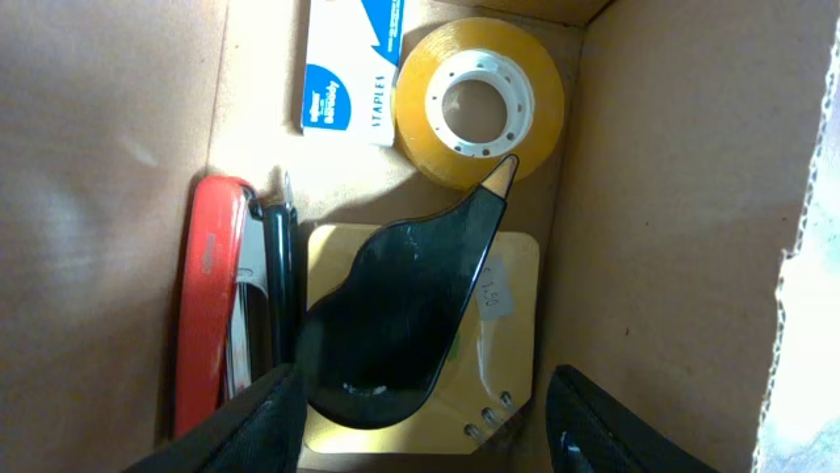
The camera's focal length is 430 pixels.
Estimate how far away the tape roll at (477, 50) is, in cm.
14.5
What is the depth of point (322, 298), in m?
0.133
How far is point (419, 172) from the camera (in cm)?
15.4
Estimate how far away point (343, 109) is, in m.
0.137
